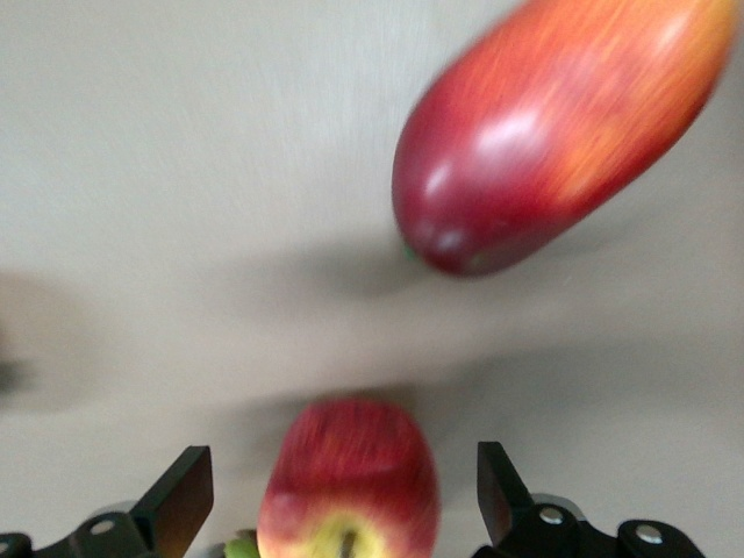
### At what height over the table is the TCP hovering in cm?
3.8 cm

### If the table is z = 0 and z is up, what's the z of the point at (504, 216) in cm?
5.2 cm

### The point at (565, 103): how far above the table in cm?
5.6 cm

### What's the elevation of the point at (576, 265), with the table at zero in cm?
0.0 cm

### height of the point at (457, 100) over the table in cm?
5.0 cm

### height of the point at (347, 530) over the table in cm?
5.8 cm

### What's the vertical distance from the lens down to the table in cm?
18.0 cm

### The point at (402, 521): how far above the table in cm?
5.6 cm

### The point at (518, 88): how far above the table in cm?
5.5 cm

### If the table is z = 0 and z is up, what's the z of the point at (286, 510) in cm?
5.6 cm

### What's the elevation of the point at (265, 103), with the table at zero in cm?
0.0 cm

